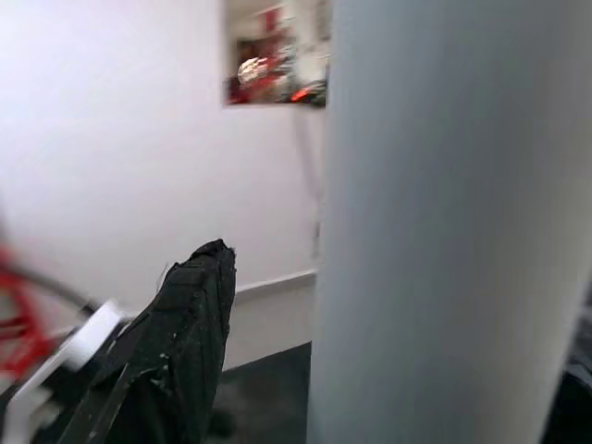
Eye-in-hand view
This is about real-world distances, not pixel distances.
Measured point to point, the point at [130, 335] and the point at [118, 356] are 0.004 m apart.
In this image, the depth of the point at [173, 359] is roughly 0.063 m.
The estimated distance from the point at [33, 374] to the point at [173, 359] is 0.190 m.
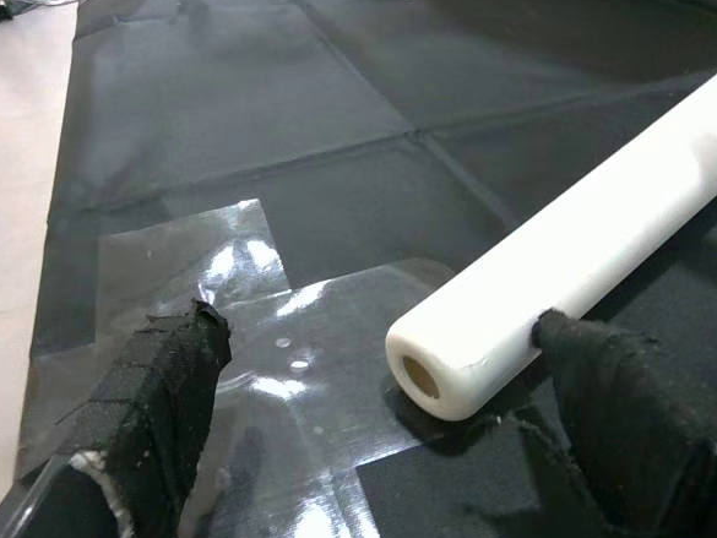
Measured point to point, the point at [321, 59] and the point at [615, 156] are 0.216 m apart.
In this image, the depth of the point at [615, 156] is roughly 0.154 m.
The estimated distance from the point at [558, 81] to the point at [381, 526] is 0.254 m.
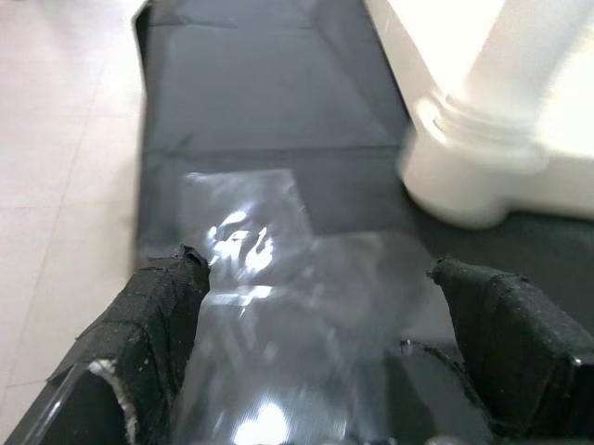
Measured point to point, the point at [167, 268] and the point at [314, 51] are 0.342 m apart.
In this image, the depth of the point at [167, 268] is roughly 0.085 m.
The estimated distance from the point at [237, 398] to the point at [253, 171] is 0.134 m.
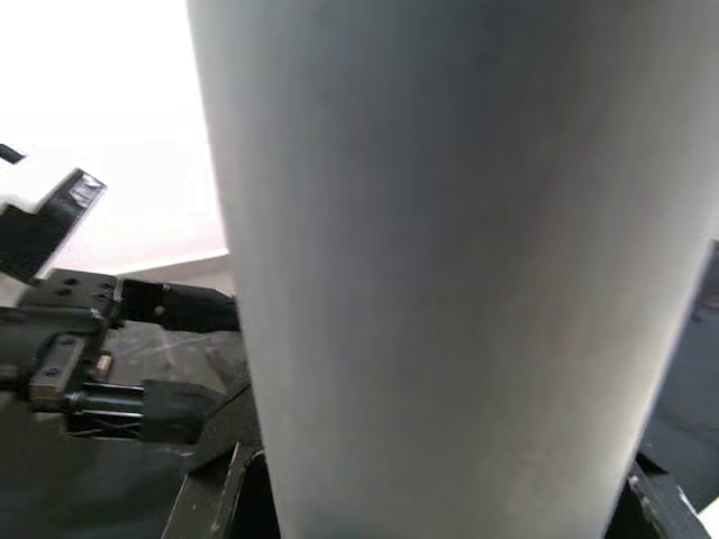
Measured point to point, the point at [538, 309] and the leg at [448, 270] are 0.010 m apart.
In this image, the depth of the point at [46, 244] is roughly 0.188 m.
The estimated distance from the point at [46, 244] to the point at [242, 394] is 0.158 m.
